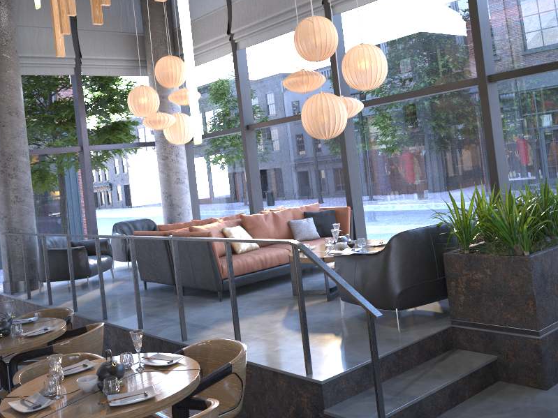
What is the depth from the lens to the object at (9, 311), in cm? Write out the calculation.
Edges: (9, 299), (10, 318)
Actual size across the view ≈ 16.5 cm
Size in pixels = √((10 - 9)² + (318 - 299)²) = 19 px
Focal length ≈ 620 px
Distance from the camera = focal length · actual size / size in pixels = 620 · 16.5 / 19 = 538.4 cm
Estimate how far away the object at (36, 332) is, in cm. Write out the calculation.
Edges: (22, 336), (53, 327)
Actual size across the view ≈ 26.5 cm
Size in pixels = √((53 - 22)² + (336 - 327)²) = 32 px
Distance from the camera = focal length · actual size / size in pixels = 620 · 26.5 / 32 = 513.4 cm
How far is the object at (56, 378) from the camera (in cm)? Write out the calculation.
Edges: (56, 354), (57, 398)
Actual size across the view ≈ 24.4 cm
Size in pixels = √((57 - 56)² + (398 - 354)²) = 44 px
Distance from the camera = focal length · actual size / size in pixels = 620 · 24.4 / 44 = 343.8 cm
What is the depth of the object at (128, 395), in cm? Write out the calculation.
Edges: (107, 402), (155, 391)
Actual size across the view ≈ 25.3 cm
Size in pixels = √((155 - 107)² + (402 - 391)²) = 49 px
Distance from the camera = focal length · actual size / size in pixels = 620 · 25.3 / 49 = 320.1 cm
